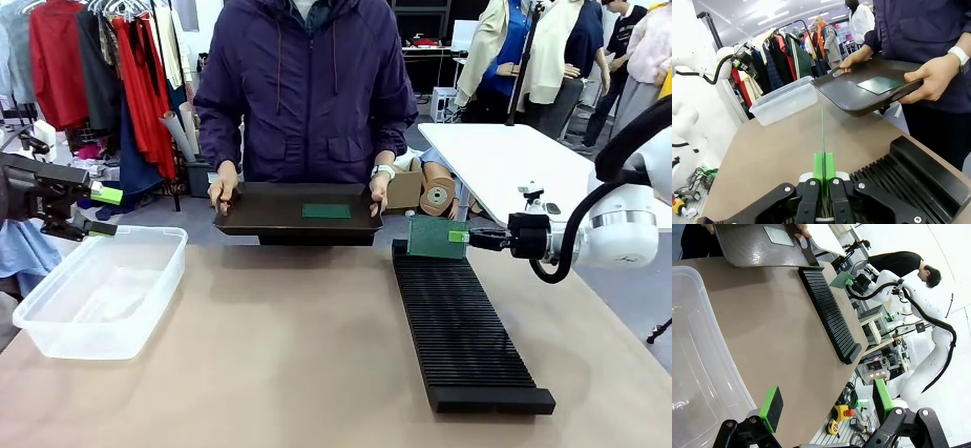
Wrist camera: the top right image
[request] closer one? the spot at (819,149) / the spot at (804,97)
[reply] The spot at (819,149).
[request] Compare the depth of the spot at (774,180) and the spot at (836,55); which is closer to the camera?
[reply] The spot at (774,180).
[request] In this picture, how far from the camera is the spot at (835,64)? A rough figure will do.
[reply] ~311 centimetres.
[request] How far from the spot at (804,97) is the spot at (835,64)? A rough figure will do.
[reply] ~256 centimetres.
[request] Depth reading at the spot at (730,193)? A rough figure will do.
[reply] ~39 centimetres.
